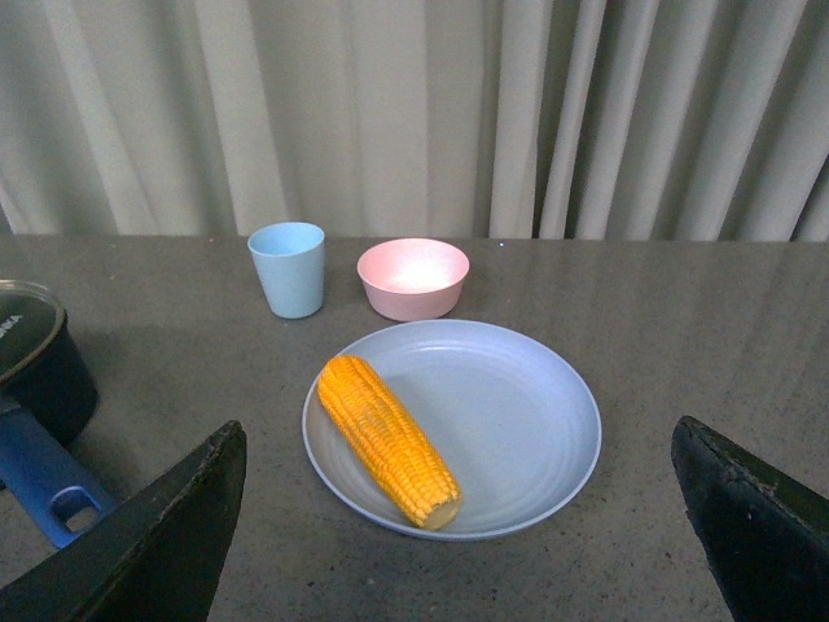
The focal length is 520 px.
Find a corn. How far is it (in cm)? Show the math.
Location: (381, 430)
Endpoints: (361, 462), (416, 422)
Apparent span = √((416 - 361)² + (462 - 422)²) = 68 px
Physical span ≈ 4.6 cm
Depth = focal length · physical span / apparent span = 520 · 4.6 / 68 = 35.2 cm
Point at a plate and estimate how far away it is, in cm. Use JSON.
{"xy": [505, 408], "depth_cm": 43.0}
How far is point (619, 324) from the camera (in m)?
0.540
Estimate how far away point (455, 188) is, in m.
0.688
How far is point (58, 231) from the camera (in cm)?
75.0
